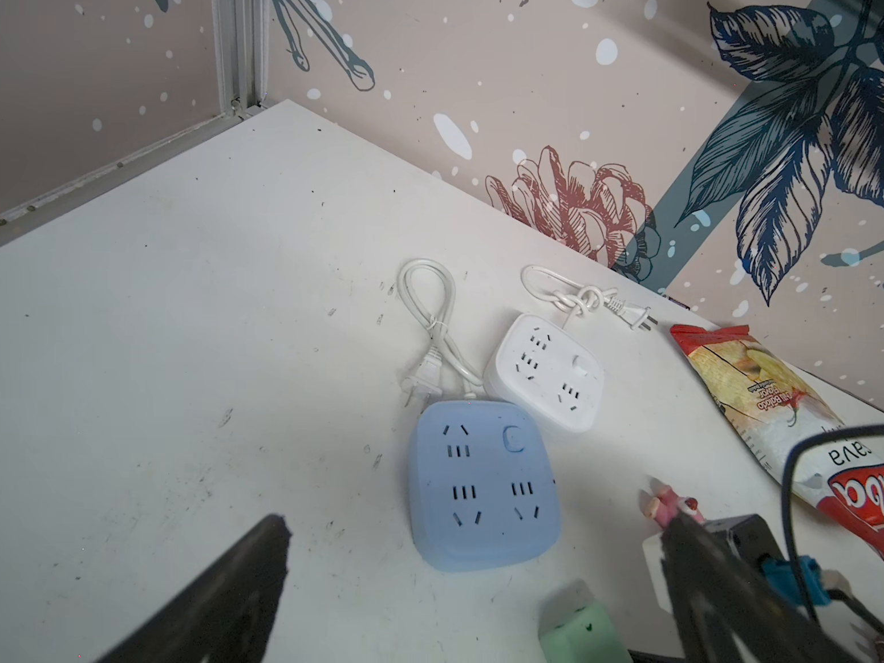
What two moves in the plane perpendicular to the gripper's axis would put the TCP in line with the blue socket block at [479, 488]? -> Aligning the claw with the blue socket block at [479, 488] in the gripper frame takes 0.6 cm to the right and 11.7 cm down.
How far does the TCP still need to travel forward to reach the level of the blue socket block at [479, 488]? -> Along the tool axis, the blue socket block at [479, 488] sits beyond the tool tip by 11.2 cm.
